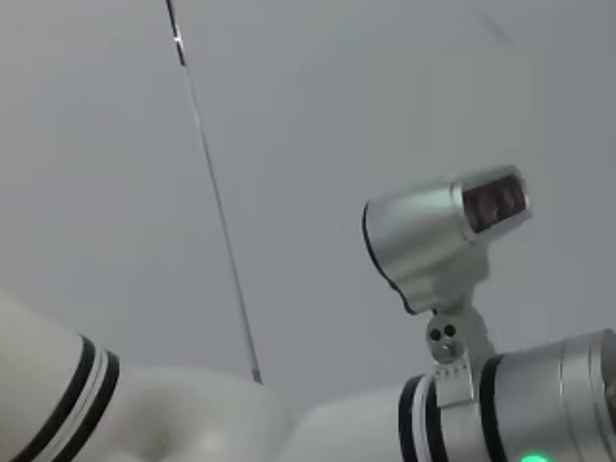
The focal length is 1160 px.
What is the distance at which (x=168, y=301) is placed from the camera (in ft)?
2.84

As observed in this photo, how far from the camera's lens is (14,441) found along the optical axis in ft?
1.61

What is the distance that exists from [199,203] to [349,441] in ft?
1.35

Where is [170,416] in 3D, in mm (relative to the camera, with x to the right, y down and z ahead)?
(-58, 79, 514)

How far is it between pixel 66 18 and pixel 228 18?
117mm

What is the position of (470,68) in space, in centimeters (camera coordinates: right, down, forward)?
(12.7, -12.8, 90.4)

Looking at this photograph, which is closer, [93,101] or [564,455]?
[564,455]

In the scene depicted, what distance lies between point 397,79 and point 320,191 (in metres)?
0.11

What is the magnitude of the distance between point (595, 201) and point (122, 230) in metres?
0.36

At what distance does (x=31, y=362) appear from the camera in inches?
19.45

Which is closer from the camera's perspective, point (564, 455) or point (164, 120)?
point (564, 455)

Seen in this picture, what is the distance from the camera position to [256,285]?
874 mm

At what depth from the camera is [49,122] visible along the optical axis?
2.825ft

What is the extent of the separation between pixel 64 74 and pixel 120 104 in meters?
0.04

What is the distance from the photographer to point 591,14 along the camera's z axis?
0.92 m

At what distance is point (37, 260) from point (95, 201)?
0.188ft

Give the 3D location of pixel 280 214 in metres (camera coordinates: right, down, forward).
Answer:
(-0.021, -0.012, 0.880)

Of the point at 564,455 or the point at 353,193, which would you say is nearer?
the point at 564,455

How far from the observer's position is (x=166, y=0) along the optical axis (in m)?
0.88

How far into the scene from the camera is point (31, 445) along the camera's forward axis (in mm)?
494

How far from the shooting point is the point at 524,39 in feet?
2.98
